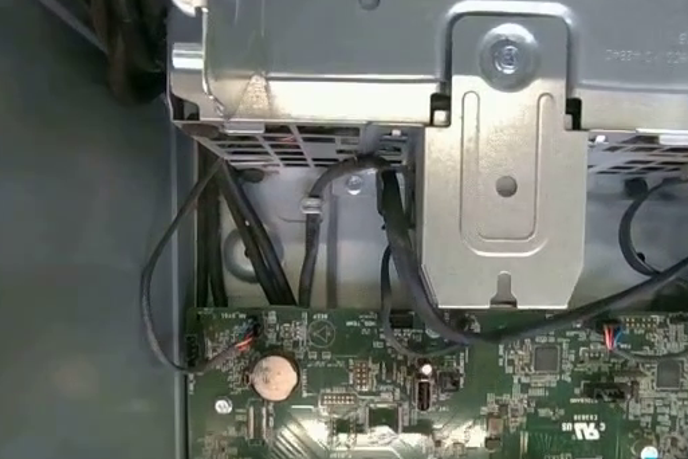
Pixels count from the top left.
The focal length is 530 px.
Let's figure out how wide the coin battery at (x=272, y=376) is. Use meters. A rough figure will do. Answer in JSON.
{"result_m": 0.02}

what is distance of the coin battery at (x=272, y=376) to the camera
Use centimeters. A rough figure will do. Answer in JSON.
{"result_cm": 24}

